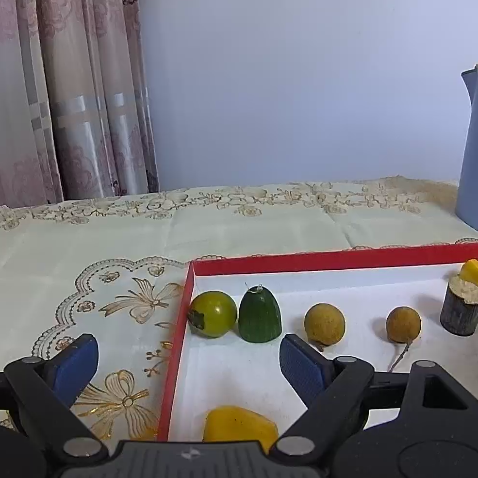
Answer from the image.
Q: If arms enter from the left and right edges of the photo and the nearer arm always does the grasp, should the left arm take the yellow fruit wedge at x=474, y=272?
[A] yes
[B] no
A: [B] no
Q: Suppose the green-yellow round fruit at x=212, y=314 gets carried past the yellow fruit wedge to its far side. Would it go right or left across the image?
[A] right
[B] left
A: [A] right
